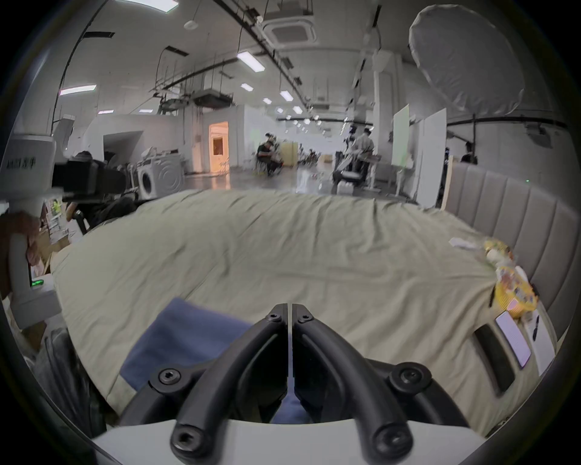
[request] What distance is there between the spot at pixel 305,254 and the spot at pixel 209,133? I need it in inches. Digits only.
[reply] 323.0
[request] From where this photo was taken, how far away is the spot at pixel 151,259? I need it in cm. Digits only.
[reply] 34.8
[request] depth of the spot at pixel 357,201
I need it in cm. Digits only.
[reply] 86.8
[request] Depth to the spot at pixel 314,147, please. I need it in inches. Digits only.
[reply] 262.2
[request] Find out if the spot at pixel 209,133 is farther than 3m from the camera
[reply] Yes.
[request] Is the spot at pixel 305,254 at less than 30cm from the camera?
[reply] No.
